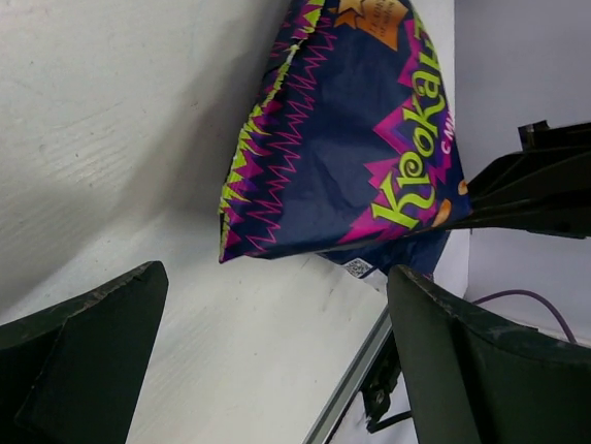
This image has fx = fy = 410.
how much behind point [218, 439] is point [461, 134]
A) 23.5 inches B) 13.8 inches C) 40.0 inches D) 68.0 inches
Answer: B
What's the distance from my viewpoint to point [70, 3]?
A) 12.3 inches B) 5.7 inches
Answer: B
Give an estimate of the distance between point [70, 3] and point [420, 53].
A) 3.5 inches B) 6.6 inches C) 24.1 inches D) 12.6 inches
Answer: B
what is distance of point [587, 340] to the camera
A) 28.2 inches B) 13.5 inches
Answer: A
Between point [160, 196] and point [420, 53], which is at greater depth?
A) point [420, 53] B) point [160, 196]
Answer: A
